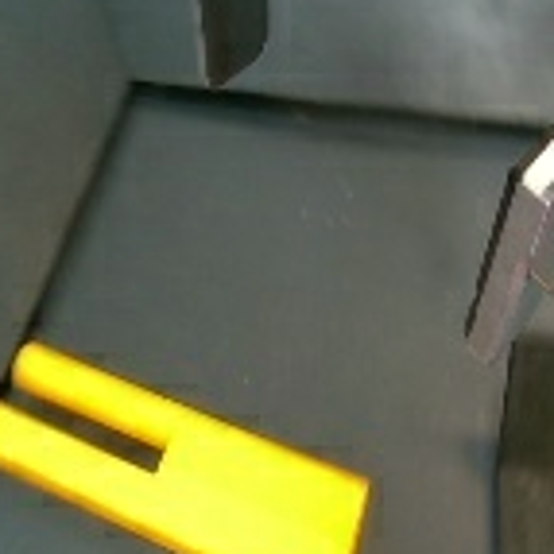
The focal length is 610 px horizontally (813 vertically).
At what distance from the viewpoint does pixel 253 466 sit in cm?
22.5

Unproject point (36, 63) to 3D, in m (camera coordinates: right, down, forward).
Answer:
(-0.120, -0.080, 0.312)

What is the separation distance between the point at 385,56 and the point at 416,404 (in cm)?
14.8

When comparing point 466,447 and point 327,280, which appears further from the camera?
point 327,280

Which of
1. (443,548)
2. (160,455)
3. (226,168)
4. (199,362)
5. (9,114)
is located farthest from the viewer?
(226,168)

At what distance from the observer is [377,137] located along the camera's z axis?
12.90 inches

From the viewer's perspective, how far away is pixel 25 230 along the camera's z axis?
286mm

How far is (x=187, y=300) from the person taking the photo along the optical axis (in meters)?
0.284

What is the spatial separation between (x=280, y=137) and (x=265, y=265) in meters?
0.068

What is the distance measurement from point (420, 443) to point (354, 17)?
17.6cm

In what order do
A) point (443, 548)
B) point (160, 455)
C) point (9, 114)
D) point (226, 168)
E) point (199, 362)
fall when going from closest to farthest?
point (443, 548) < point (160, 455) < point (199, 362) < point (9, 114) < point (226, 168)

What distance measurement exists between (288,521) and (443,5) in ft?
0.707

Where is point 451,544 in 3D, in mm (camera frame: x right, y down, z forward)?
(65, 74, 219)

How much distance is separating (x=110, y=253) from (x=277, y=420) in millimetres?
110

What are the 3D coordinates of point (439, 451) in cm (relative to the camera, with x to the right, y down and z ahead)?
(6.5, 5.2, 23.7)

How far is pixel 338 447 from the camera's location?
24.2cm

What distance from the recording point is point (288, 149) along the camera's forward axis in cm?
32.9

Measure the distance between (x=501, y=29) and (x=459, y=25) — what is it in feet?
0.071

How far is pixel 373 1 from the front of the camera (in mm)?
322

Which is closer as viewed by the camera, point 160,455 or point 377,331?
point 160,455

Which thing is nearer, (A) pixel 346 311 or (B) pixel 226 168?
(A) pixel 346 311

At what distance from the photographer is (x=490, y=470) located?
0.760ft

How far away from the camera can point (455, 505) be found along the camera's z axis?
0.742ft
